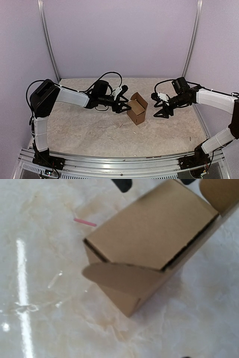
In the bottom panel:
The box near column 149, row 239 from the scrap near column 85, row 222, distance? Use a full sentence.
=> Between the box near column 149, row 239 and the scrap near column 85, row 222, the distance is 15.1 centimetres.
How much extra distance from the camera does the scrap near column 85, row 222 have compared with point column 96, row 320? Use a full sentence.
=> Depth-wise, the scrap near column 85, row 222 exceeds point column 96, row 320 by 4.8 centimetres.
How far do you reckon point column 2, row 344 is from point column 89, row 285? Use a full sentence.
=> Measured point to point, point column 2, row 344 and point column 89, row 285 are 13.2 centimetres apart.
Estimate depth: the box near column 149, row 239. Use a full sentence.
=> The picture puts the box near column 149, row 239 at a depth of 14.2 centimetres.
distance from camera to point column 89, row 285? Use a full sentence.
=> From the lens, point column 89, row 285 is about 23.6 centimetres away.
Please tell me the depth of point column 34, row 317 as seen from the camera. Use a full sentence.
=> The z-distance from the camera to point column 34, row 317 is 21.7 centimetres.
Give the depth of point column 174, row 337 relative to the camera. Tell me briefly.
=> The depth at point column 174, row 337 is 21.7 centimetres.
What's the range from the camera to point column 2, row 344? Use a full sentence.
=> From the viewpoint of this photo, point column 2, row 344 is 20.3 centimetres away.
